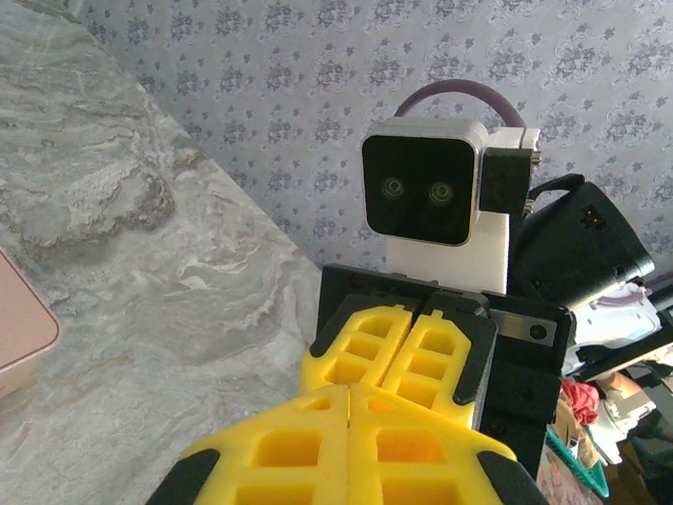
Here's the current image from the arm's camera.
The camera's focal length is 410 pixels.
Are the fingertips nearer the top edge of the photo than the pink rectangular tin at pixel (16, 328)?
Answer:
no
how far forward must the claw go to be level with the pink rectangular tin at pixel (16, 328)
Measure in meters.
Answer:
0.154 m
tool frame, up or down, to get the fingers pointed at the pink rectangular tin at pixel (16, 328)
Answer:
down
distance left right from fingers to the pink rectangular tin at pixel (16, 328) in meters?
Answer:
left 0.222 m
